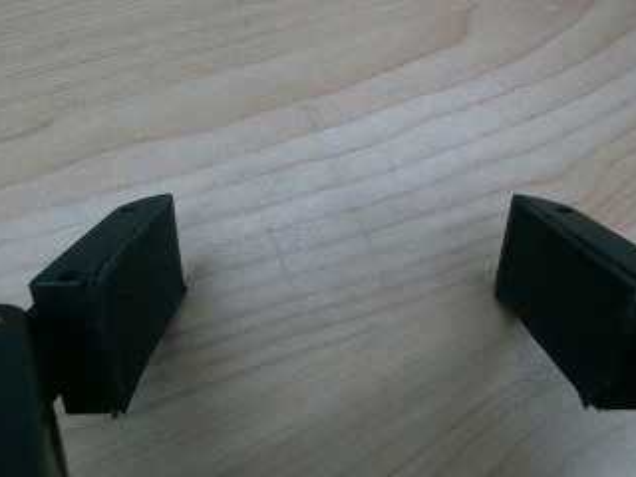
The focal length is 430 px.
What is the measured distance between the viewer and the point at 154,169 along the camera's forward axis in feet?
0.394

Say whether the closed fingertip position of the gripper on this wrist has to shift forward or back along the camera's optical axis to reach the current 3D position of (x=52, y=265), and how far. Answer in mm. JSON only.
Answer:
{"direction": "back", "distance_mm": 40}

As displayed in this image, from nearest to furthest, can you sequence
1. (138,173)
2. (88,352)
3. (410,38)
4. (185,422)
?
(88,352)
(185,422)
(138,173)
(410,38)

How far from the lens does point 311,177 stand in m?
0.121

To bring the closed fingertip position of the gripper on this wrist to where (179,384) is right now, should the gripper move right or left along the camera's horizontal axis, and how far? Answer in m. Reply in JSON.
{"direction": "left", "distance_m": 0.036}

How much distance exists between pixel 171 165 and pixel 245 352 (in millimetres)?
57

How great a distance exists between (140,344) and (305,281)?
43 mm

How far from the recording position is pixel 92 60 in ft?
0.443

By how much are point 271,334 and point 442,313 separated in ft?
0.138

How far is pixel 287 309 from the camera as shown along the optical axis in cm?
10.6

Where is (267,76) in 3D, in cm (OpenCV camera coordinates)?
(-1.6, -5.1, 13.5)

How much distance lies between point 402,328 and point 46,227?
0.095 m

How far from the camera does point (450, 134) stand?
128 mm

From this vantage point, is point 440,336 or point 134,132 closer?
point 440,336

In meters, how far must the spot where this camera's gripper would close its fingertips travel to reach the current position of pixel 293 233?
0.013

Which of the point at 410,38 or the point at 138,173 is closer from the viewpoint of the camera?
the point at 138,173

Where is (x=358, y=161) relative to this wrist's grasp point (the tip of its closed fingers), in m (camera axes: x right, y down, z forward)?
(0.007, -0.017, 0.015)

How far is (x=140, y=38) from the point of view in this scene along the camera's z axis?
139mm

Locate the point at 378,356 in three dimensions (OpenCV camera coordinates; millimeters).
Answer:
(14, 28, 102)

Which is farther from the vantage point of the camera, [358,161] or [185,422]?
[358,161]

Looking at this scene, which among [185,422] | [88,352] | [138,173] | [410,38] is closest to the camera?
[88,352]

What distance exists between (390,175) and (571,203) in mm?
51

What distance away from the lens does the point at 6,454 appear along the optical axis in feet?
0.150

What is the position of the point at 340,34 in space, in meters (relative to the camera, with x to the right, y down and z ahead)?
(0.008, -0.068, 0.143)

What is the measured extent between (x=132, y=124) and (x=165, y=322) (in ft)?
0.218

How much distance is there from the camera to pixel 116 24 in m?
0.141

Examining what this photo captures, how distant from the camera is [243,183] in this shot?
11.9 cm
